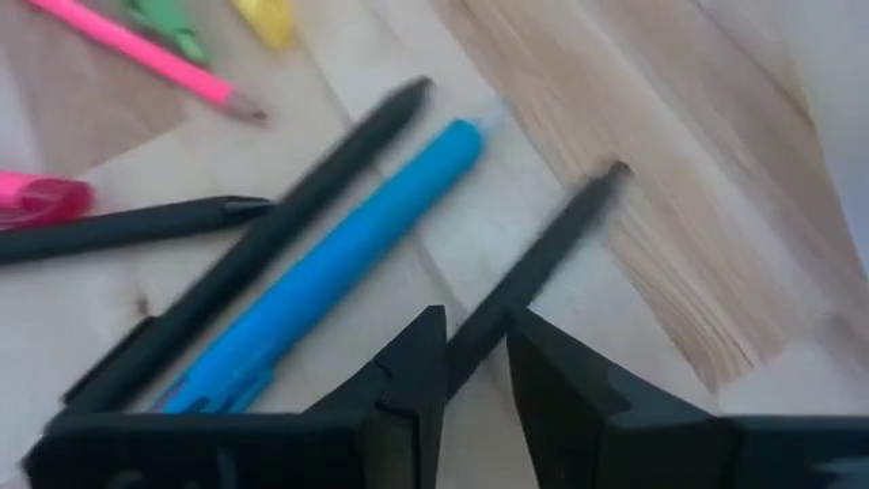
In a top-to-bottom list of what's in the photo, would the yellow marker seen at (279,25) be placed ahead of the blue pen seen at (224,381)? yes
If the yellow marker seen at (279,25) were pushed a little toward the left edge of the frame, would it get farther from the centre? yes
To open up the sideways distance to the yellow marker seen at (279,25), should the arm shift right or left as seen by the wrist camera? right
To bring the pink pencil seen at (192,76) within the gripper's grasp, should the gripper travel toward the camera image's left side? yes
Seen from the camera, would moving rightward make the gripper's sideways miss of the blue pen seen at (224,381) worse? yes
